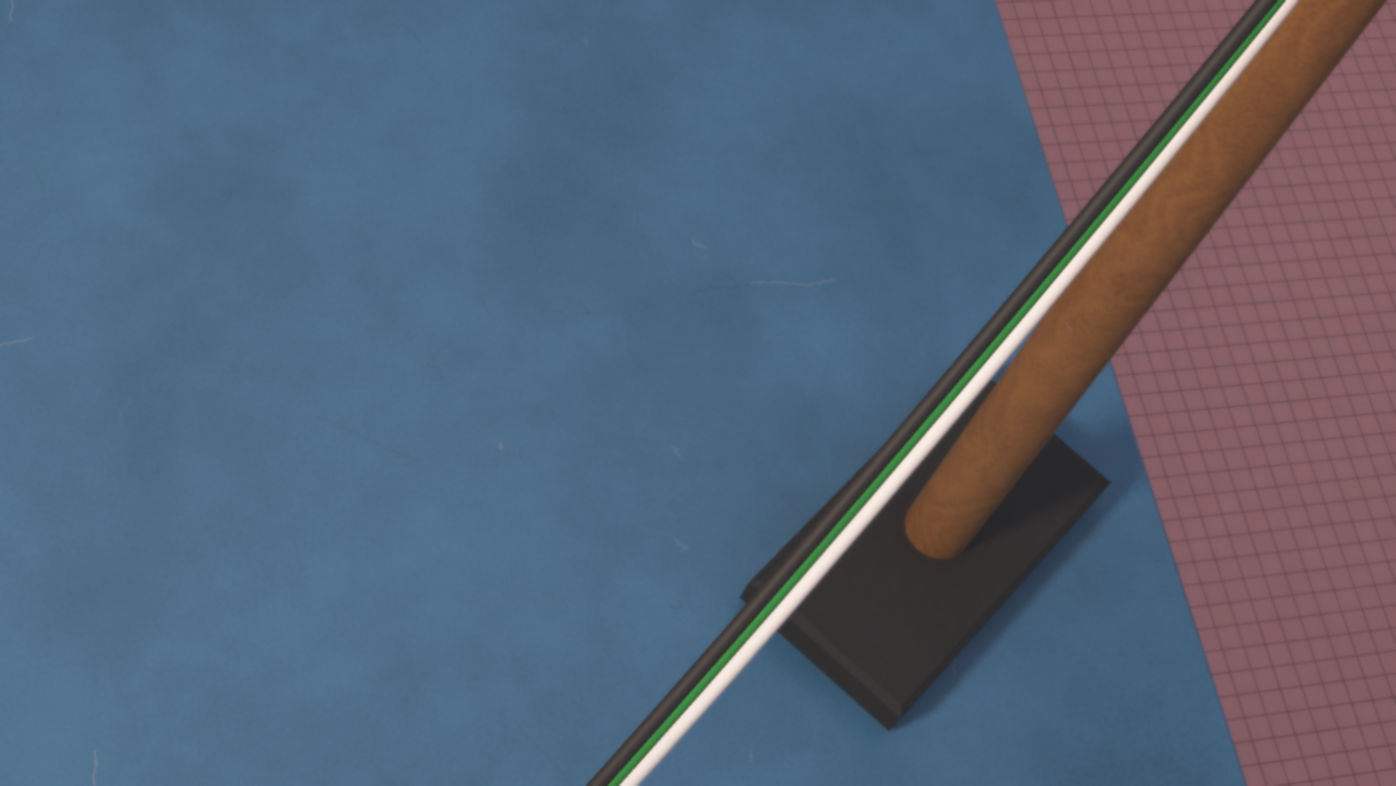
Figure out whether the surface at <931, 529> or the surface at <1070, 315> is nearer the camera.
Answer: The surface at <1070, 315>.
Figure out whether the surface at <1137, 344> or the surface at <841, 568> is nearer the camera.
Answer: The surface at <841, 568>.
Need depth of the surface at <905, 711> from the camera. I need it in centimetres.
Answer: Approximately 67.9 cm.
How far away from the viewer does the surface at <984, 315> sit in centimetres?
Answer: Approximately 76.4 cm.
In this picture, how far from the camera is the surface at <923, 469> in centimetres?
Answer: Approximately 71.5 cm.
